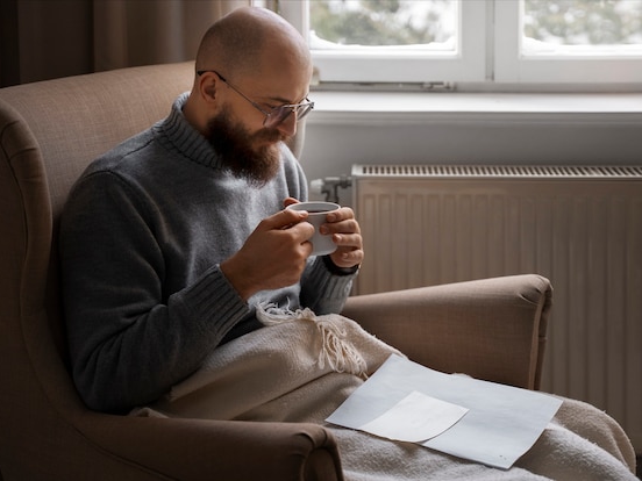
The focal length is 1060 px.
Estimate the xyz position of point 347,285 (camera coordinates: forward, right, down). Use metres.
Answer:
(1.90, 0.05, 0.08)

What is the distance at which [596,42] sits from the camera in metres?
2.65

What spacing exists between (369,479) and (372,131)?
116cm

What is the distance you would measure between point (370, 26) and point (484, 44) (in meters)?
0.29

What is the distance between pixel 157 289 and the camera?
1.58m

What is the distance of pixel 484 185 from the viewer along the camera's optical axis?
2.35 meters

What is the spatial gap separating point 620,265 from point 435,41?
753 mm

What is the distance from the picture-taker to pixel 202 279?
154 centimetres

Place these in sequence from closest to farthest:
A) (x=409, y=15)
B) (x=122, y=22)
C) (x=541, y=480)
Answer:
(x=541, y=480)
(x=122, y=22)
(x=409, y=15)

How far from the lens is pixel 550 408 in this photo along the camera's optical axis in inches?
67.2

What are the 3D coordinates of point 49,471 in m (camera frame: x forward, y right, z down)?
(1.54, -0.39, 0.33)

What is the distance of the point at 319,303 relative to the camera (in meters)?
1.92

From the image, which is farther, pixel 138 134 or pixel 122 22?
pixel 122 22

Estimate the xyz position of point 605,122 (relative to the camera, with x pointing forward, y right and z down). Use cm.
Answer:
(243, 65, -27)

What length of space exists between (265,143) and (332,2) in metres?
1.05

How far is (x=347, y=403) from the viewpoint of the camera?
1693 mm

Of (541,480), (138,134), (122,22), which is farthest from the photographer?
(122,22)

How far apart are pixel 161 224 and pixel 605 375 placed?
125 cm

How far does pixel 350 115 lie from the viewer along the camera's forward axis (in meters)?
2.45

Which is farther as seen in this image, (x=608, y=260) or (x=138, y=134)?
(x=608, y=260)

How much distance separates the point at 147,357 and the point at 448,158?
1.19 metres

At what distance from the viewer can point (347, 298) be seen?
1980mm

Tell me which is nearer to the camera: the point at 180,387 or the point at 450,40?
the point at 180,387
